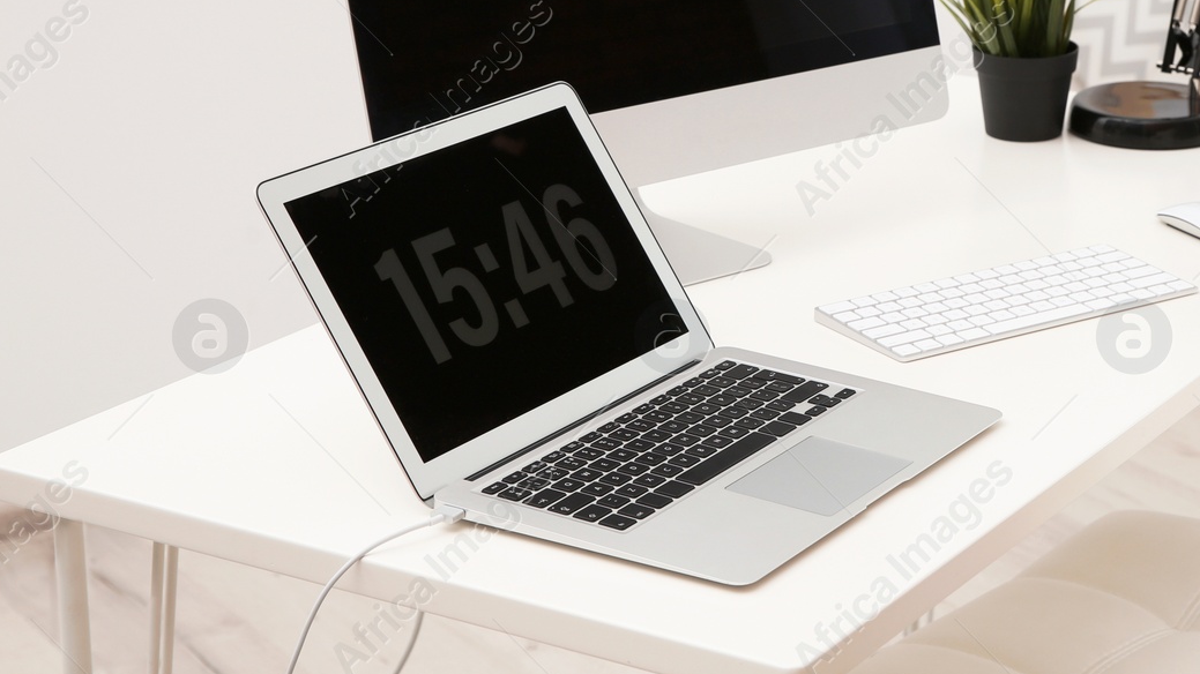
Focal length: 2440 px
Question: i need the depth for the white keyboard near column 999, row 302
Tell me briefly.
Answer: Roughly 1.97 m.

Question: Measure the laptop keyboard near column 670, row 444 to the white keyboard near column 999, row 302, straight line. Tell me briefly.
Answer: I'd say 0.35 m.

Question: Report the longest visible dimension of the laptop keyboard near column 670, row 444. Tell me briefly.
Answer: It's 0.27 m long.

